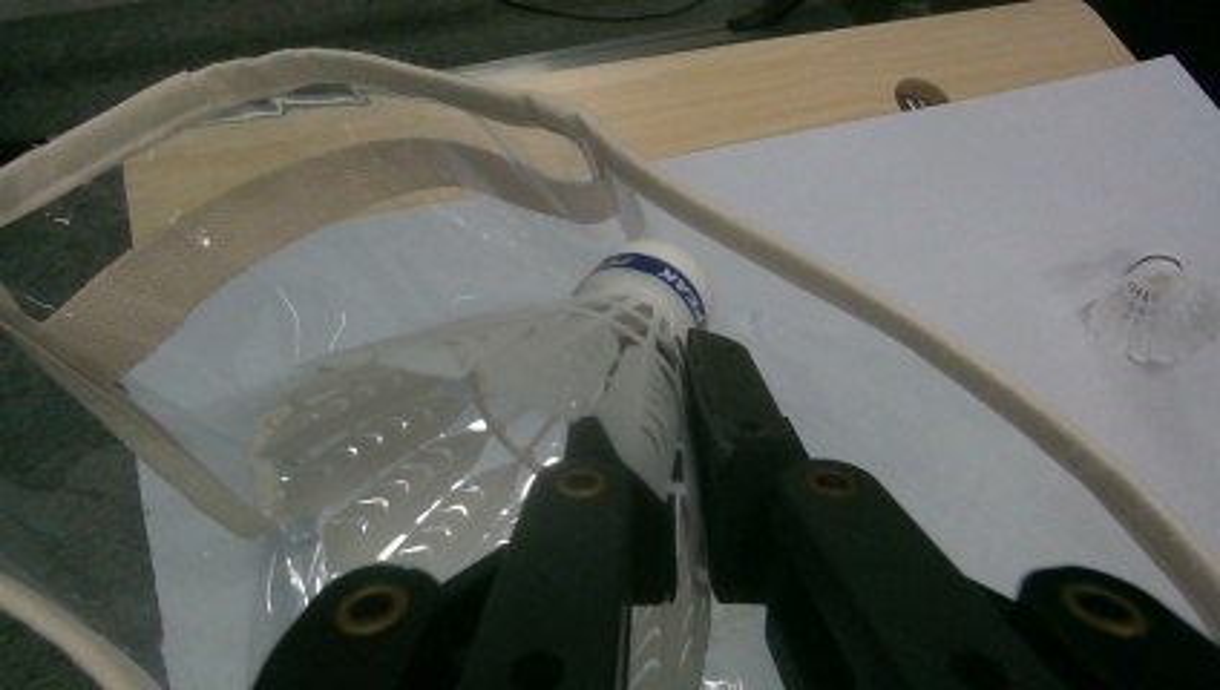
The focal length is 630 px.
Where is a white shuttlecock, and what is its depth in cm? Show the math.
Position in the image: (1155, 314)
Opposite edges: (1122, 280), (1193, 351)
Span in pixels = sqrt((1193 - 1122)^2 + (351 - 280)^2) = 100 px
Real span: about 6.3 cm
Depth = focal length * real span / span in pixels = 630 * 6.3 / 100 = 39.7 cm
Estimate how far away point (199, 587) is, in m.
0.27
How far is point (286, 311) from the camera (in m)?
0.31
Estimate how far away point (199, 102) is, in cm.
17.3
